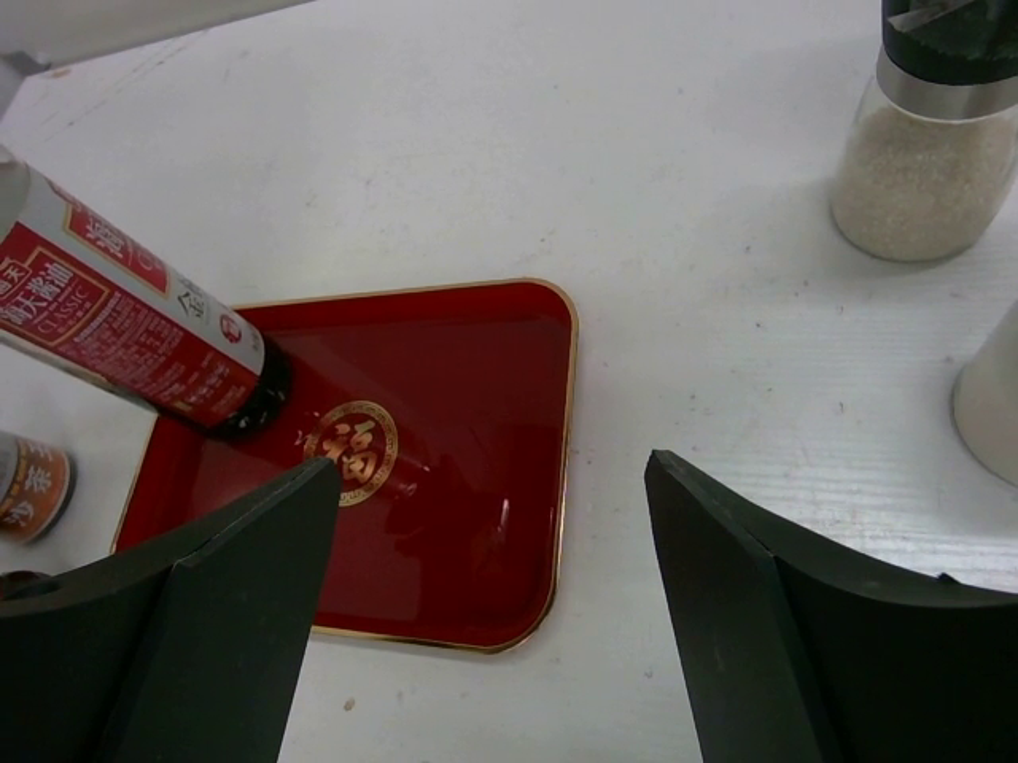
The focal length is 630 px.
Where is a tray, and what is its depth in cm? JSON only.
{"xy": [433, 393], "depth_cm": 31.2}
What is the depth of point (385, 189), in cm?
38.4
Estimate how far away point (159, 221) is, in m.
0.45
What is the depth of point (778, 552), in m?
0.08
